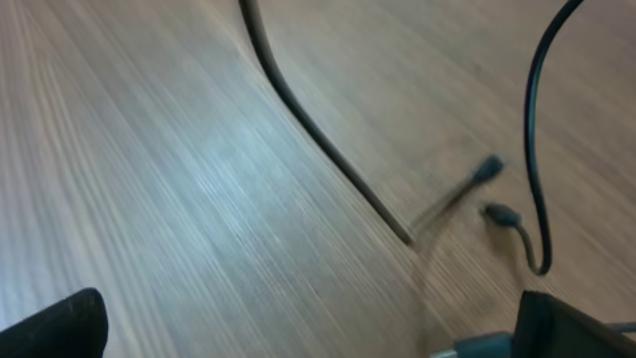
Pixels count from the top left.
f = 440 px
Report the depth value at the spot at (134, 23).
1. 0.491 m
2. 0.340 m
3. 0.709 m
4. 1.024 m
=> 2.
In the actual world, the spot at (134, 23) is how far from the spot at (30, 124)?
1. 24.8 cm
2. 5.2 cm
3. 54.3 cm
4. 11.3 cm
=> 4.
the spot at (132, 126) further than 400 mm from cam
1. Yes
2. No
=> 2.
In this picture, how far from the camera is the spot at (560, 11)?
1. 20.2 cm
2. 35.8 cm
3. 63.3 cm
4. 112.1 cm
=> 2.
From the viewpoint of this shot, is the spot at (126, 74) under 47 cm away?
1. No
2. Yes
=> 2.
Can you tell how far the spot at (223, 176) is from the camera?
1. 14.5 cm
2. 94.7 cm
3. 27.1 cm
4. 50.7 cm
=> 3.
